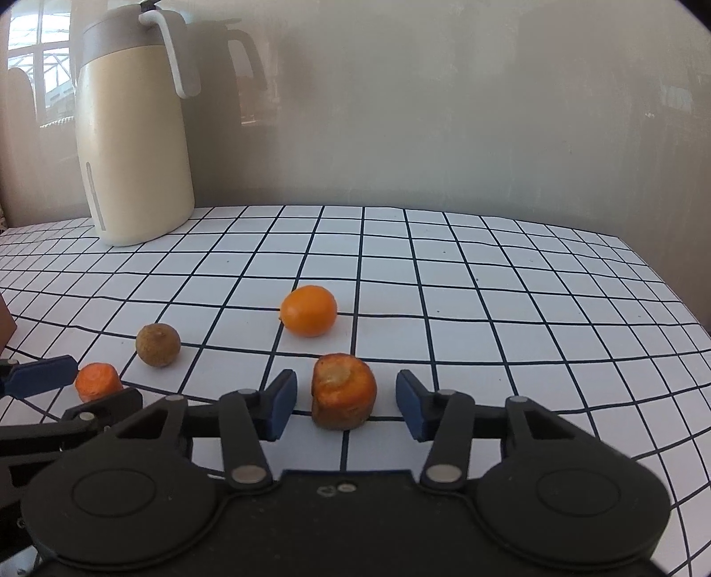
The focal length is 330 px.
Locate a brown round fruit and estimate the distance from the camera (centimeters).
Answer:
[158,338], 16.8 centimeters

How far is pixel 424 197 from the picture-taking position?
1.285 ft

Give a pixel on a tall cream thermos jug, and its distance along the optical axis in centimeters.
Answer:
(133,132), 24.4 centimeters

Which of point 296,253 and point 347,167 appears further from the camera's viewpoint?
point 347,167

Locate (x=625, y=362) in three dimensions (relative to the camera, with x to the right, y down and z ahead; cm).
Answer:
(20.2, 4.4, 17.6)

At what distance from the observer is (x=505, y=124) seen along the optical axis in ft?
1.067

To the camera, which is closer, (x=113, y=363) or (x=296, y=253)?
(x=113, y=363)

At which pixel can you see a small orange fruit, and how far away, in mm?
(308, 309), 189 mm

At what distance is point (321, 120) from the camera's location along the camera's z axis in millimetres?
346

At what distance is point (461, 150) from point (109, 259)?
1.367 feet

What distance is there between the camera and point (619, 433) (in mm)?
133

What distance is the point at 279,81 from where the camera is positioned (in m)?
0.320

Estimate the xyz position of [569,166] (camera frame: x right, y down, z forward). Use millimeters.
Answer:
(292, -180, 339)

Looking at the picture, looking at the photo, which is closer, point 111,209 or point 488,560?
point 488,560

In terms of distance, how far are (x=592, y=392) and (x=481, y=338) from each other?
0.279ft

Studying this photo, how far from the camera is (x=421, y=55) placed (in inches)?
11.44

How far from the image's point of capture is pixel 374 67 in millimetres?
305

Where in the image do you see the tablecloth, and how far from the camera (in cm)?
(489,289), 24.9 cm

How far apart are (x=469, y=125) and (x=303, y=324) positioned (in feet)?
1.024

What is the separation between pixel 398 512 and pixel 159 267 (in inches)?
11.64

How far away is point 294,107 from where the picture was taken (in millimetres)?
338
